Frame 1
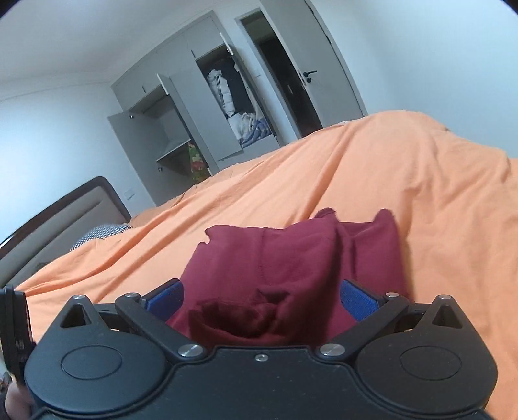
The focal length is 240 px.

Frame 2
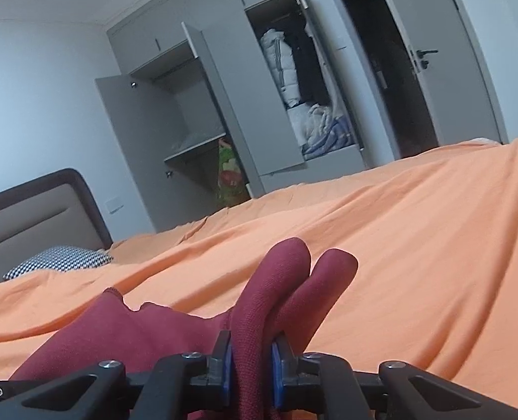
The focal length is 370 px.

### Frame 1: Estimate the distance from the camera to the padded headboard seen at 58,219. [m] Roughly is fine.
~1.4 m

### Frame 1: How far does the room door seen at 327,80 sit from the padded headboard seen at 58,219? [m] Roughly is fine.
~2.8 m

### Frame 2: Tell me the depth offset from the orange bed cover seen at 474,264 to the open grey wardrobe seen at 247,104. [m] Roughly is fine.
~2.5 m

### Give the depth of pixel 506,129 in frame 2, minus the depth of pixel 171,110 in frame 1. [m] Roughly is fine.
-0.9 m

